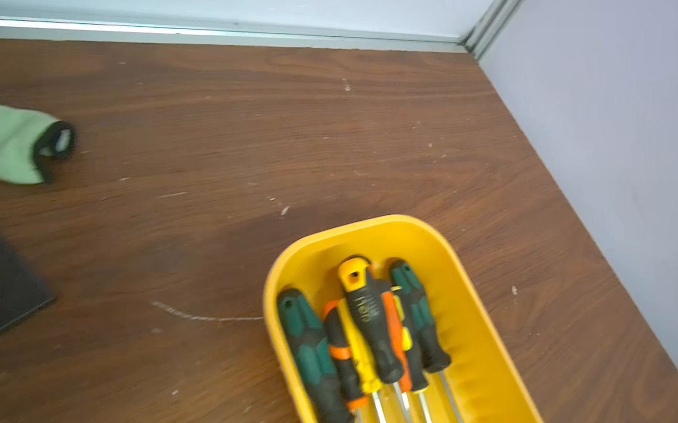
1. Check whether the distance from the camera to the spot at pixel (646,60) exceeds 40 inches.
No
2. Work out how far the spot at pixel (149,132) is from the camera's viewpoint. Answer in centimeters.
The depth is 30.7 centimeters.
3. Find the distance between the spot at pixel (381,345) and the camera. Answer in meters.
That's 0.214 meters.
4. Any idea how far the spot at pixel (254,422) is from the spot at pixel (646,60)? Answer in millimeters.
Looks like 626 millimeters.
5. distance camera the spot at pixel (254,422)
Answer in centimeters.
Close to 21.7 centimeters.
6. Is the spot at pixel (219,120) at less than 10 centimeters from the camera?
No
